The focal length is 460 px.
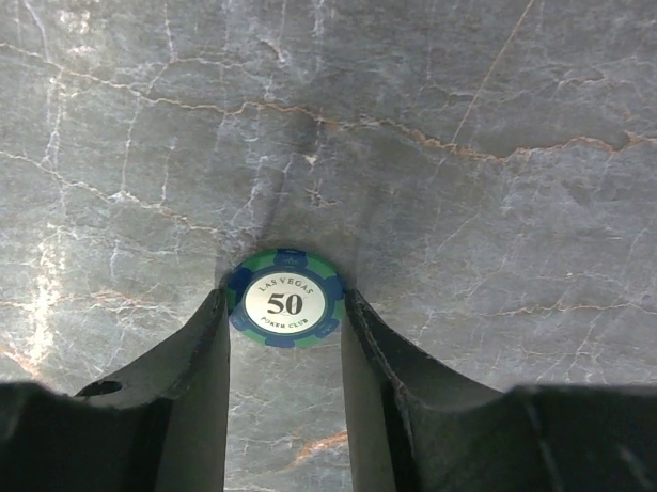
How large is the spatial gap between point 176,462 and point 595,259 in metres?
0.137

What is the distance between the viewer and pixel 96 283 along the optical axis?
0.145 meters

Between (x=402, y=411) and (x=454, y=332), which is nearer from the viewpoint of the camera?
(x=402, y=411)

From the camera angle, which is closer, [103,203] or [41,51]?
[41,51]

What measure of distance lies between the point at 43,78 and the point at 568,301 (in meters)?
0.169

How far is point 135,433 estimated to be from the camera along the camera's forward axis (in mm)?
48

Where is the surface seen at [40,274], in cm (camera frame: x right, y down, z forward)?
(-9.3, 0.9, 14.2)

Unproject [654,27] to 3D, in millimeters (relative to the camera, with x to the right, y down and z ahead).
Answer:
(74, -50, 111)

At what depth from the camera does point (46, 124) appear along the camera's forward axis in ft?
0.376

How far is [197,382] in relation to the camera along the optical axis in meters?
0.078

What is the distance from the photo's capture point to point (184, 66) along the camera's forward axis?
10.9 centimetres

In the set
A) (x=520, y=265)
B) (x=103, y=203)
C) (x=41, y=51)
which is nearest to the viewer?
(x=41, y=51)

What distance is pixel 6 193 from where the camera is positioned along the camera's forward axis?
0.410 feet

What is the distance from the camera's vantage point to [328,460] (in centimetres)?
20.7

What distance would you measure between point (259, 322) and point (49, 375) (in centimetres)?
8.9

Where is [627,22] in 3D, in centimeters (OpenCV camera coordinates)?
(6.8, -5.1, 11.0)

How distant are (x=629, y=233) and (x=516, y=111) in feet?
0.188

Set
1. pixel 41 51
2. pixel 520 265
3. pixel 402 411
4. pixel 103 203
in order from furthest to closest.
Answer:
pixel 520 265 > pixel 103 203 > pixel 41 51 > pixel 402 411

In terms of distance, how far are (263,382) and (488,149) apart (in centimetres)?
11.4

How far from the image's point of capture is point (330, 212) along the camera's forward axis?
0.135 meters

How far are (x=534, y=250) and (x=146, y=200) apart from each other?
117 millimetres

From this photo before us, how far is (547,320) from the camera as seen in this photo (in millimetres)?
163

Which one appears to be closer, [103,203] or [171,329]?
[103,203]
